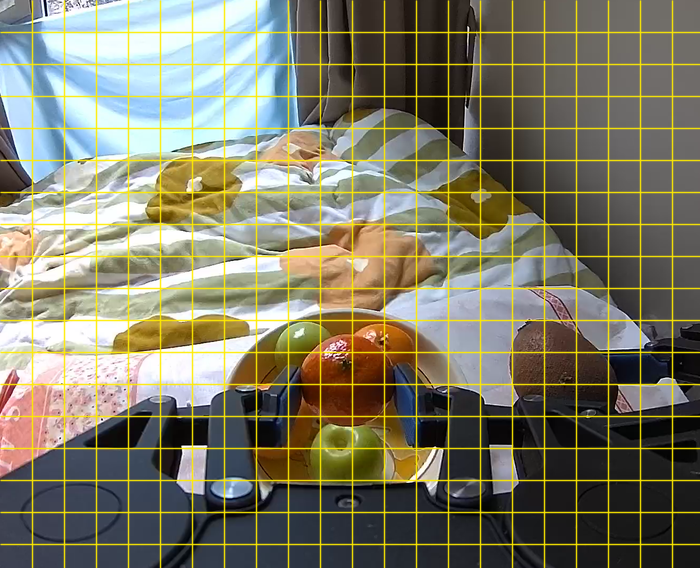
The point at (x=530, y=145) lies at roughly 105.2 centimeters from the camera.
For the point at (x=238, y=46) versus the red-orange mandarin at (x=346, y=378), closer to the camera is the red-orange mandarin at (x=346, y=378).
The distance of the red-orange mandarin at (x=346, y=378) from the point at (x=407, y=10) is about 133.7 centimeters.
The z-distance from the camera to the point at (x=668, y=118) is 56.8 centimeters.
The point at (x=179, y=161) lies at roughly 95.3 centimeters from the camera.
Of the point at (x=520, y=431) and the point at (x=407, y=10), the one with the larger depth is the point at (x=407, y=10).
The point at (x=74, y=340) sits 60.6 centimeters from the camera.
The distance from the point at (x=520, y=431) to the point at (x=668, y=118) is 87.3 centimeters.
